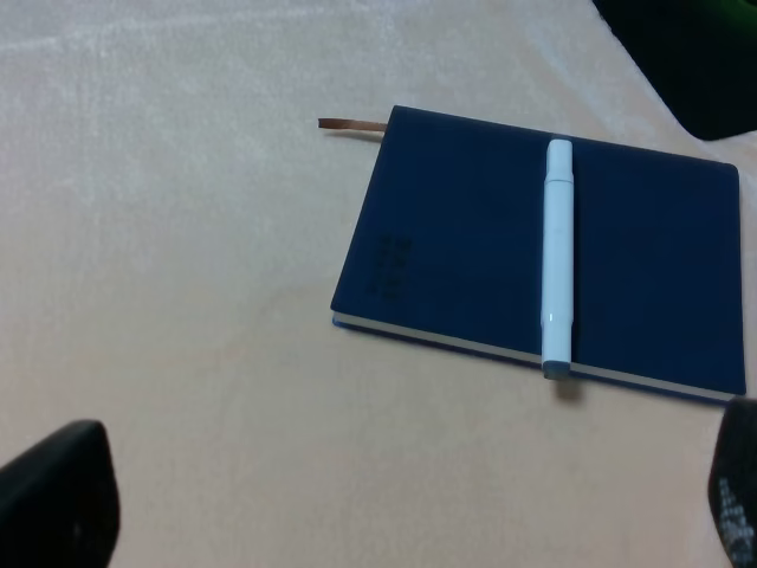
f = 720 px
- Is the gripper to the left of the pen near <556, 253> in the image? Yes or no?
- yes
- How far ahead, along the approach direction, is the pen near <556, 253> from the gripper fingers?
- 25.0 centimeters or so.
